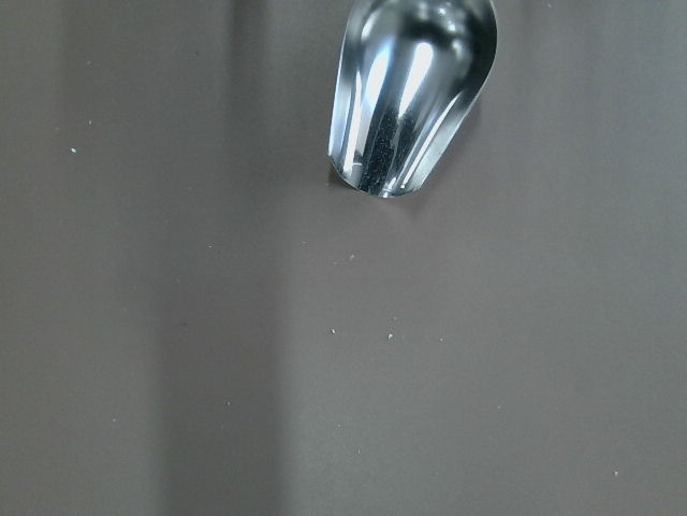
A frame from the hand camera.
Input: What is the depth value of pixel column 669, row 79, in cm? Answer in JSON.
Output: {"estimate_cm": 35.0}
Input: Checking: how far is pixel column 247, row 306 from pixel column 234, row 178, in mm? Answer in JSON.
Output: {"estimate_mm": 91}
